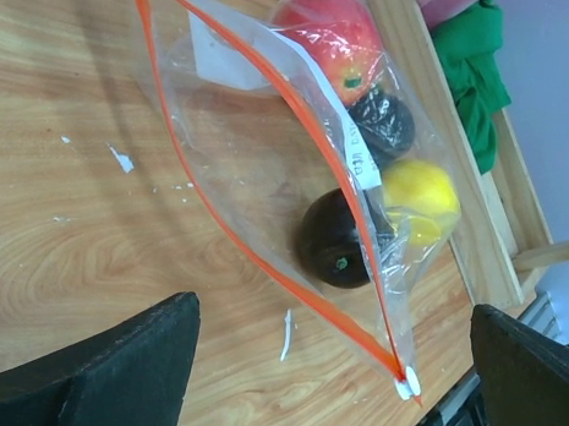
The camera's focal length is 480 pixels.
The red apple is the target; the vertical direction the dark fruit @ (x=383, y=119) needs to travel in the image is up.
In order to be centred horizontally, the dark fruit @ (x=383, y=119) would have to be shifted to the left.
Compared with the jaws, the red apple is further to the left in the image.
